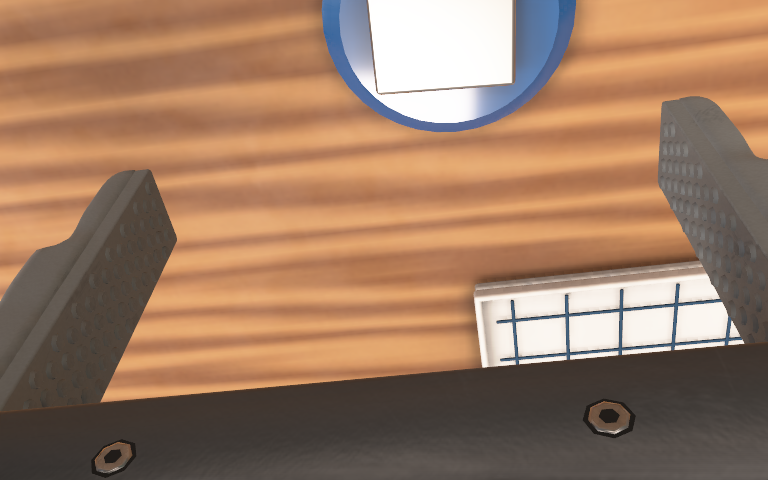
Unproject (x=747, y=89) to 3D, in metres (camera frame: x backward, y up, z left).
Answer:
(-0.345, 0.071, -0.171)

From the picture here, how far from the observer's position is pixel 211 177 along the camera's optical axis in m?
0.383

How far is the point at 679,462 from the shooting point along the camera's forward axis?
65 mm

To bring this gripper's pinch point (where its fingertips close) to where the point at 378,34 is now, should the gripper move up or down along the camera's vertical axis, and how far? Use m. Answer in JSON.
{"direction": "up", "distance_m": 0.070}

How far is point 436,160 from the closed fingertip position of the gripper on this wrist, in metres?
0.211

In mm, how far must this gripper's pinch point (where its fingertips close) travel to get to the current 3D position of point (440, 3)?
154

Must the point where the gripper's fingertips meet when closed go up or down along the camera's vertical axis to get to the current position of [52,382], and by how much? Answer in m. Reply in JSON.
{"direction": "down", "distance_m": 0.038}

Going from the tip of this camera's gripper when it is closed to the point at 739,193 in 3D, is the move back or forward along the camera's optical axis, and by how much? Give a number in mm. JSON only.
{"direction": "back", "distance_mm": 44}

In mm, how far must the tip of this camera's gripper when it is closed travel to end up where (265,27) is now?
200

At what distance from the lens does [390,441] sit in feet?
0.237

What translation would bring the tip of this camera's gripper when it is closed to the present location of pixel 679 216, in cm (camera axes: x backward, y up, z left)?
(1.6, -1.0, -5.6)

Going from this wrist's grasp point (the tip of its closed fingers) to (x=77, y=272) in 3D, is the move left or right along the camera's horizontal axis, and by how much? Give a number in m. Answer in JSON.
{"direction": "left", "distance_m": 0.060}

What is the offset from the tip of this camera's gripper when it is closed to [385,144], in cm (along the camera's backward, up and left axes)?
(-20.4, 3.3, 0.3)

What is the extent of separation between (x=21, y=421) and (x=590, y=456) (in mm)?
62

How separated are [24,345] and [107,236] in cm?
3.1

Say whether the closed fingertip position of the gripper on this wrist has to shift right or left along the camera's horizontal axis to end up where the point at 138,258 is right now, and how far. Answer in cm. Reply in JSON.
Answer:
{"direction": "left", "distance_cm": 5.5}

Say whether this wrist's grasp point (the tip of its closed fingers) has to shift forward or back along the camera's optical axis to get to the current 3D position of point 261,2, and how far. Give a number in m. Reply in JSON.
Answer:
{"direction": "forward", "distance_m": 0.166}

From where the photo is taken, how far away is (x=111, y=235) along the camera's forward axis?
0.472 feet

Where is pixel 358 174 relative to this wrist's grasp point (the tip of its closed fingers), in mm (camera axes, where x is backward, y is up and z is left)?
(-214, 19, 17)

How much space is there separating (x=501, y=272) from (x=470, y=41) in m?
0.150
